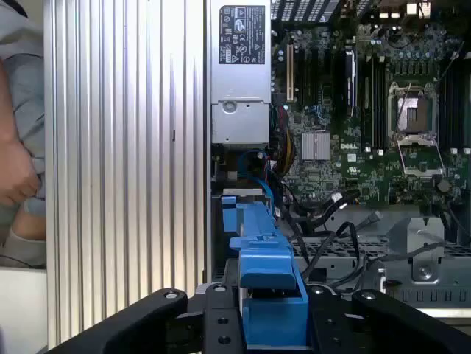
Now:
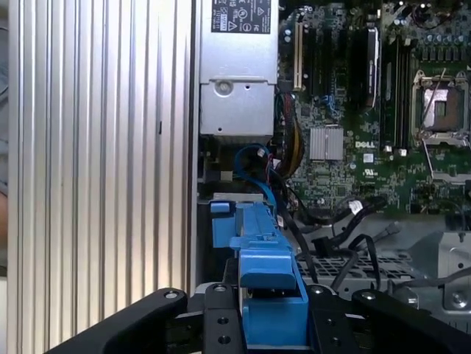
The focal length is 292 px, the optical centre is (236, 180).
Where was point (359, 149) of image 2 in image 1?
[344, 150]
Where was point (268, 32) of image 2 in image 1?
[263, 63]
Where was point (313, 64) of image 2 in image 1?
[303, 79]
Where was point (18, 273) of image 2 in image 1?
[55, 263]
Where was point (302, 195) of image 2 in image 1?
[296, 190]
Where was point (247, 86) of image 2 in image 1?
[248, 105]
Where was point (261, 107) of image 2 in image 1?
[259, 121]
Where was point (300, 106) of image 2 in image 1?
[293, 115]
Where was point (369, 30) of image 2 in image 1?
[347, 53]
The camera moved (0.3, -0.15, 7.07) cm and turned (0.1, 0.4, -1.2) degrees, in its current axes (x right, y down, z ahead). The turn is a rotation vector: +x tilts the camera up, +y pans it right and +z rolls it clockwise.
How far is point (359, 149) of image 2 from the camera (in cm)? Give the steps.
Same point in image 1: (344, 150)
Lens distortion: small
Corrected for the turn = (344, 150) rotated by (-0.1, -0.4, 1.2) degrees = (342, 153)
Parallax in x = 342 - 359 = -17 px
Pixels from centre = 342 - 236 = 106 px
Depth = (focal length · move right - pixels from centre · move ahead) / parallax = (292 · 0.3 - 106 · 7.07) / (-17) = (87.6 - 749.42) / (-17) = -661.82 / (-17) = 38.9 cm
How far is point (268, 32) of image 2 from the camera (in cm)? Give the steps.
Same point in image 1: (263, 63)
Lens distortion: small
Corrected for the turn = (263, 63) rotated by (-0.1, -0.4, 1.2) degrees = (263, 64)
Parallax in y = 64 - 32 = 32 px
Pixels from centre = 64 - 180 = -116 px
Depth = (focal length · move down - pixels from centre · move ahead) / parallax = (292 · (-0.15) - (-116) · 7.07) / 32 = (-43.8 - (-820.12)) / 32 = 776.32 / 32 = 24.3 cm
